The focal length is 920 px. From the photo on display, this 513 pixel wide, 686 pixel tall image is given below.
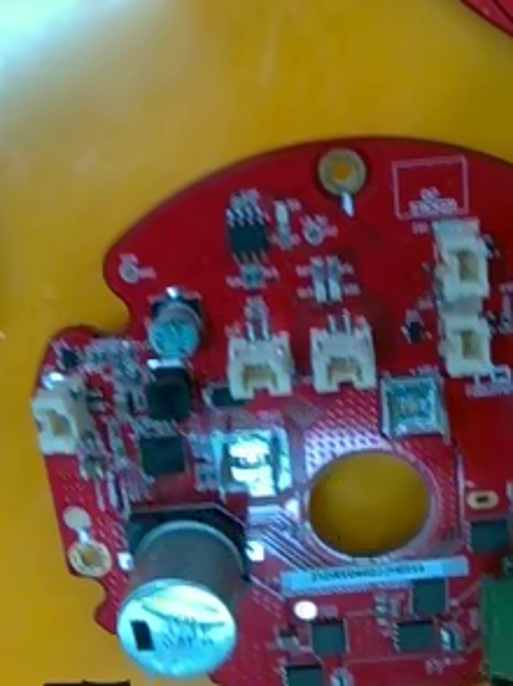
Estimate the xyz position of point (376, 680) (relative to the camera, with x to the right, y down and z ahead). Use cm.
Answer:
(1.9, 5.3, 14.8)

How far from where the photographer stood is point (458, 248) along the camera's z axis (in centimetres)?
11.5

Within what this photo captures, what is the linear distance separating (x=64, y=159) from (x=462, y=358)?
0.210ft

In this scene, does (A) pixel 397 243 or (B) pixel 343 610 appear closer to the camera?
(A) pixel 397 243

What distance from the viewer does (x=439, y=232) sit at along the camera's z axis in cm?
11.7

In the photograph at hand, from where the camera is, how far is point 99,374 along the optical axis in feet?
0.425

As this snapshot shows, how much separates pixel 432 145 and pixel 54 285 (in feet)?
0.197

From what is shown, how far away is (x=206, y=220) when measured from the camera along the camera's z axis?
12.0 cm

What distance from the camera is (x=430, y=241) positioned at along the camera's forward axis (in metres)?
0.120

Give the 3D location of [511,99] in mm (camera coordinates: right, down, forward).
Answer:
(37, -35, 127)

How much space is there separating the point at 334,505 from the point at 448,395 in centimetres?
2.6

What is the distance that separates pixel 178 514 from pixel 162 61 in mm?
65

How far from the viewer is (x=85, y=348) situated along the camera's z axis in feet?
0.421

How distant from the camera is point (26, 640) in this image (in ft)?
0.506

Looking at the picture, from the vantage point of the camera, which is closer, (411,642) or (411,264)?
(411,264)

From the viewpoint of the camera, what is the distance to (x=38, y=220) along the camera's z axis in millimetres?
137

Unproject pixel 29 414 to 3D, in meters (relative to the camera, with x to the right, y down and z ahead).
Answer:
(-0.035, 0.011, 0.145)

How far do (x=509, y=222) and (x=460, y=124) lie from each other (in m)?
0.019

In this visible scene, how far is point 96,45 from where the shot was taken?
13.0cm

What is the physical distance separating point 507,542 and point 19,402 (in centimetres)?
7.7

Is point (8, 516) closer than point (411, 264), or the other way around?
point (411, 264)
